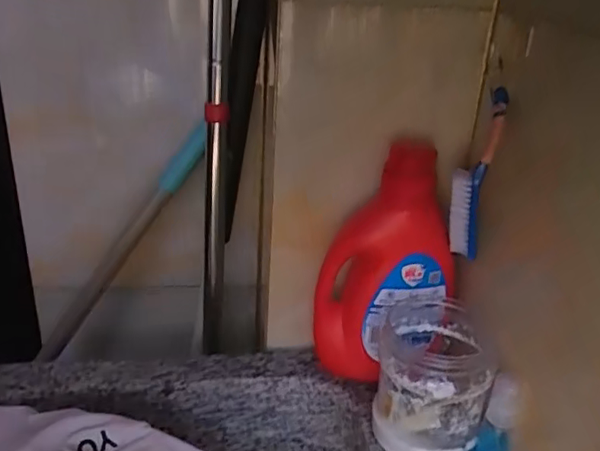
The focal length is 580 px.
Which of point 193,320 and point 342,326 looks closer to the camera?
point 342,326

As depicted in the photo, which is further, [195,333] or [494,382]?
[195,333]

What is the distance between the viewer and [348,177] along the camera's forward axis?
71.0 centimetres

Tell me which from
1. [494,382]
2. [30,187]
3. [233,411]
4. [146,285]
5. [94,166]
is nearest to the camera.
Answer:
[494,382]

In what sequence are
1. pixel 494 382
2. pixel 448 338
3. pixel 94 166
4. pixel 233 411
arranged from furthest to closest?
pixel 94 166, pixel 233 411, pixel 448 338, pixel 494 382

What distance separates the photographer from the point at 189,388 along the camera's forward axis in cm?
59.5

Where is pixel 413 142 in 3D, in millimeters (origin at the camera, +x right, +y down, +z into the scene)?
(103, -76, 526)

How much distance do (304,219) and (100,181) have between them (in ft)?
1.260

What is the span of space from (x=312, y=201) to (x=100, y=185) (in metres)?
0.407

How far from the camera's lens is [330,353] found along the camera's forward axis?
0.601 metres

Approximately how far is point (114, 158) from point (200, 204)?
0.967 feet

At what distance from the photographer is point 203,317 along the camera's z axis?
82.5 centimetres

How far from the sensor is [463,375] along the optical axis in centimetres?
46.2

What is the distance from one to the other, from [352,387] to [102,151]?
0.669 m

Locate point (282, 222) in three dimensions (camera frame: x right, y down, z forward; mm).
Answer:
(-23, -4, 729)

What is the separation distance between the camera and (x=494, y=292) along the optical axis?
1.867 feet

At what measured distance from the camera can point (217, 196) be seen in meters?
0.801

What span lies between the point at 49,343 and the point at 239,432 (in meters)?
0.365

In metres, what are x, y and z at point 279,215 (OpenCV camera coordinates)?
(-0.025, -0.013, 0.723)

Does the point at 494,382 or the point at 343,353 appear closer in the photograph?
the point at 494,382

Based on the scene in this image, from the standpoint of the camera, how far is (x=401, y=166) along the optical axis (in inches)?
20.99

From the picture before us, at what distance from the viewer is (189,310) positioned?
0.825 metres

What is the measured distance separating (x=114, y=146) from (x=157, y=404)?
1.807 feet
